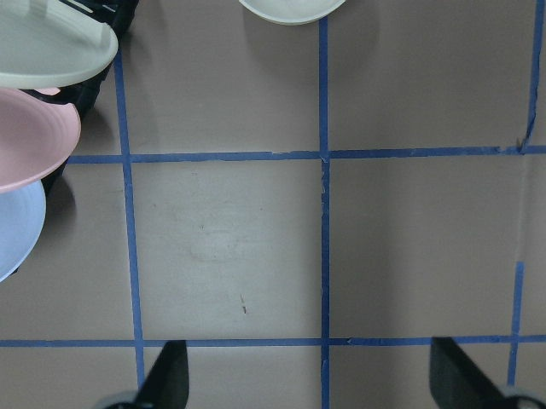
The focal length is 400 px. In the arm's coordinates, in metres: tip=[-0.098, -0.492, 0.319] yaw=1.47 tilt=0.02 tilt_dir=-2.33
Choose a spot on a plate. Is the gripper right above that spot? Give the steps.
Plate: pixel (54, 46)
Spot straight below the gripper: (290, 224)
Gap right in the picture: about -0.241 m
Gap up in the picture: about 0.199 m
Picture right, in the arm's axes = (cos(yaw), sin(yaw)) = (cos(1.47), sin(1.47)) = (0.101, 0.995)
Picture up, in the arm's axes = (-sin(yaw), cos(yaw)) = (-0.995, 0.101)
Move = gap right * picture right + gap up * picture up = -0.241 * (0.101, 0.995) + 0.199 * (-0.995, 0.101) = (-0.222, -0.220) m
Target = tip + move = (-0.098, -0.492) + (-0.222, -0.220) = (-0.320, -0.712) m
Length of the move = sqrt((-0.222)^2 + (-0.220)^2) = 0.313 m
Lined up (within 0.02 m)? 0.313 >= 0.02, so no
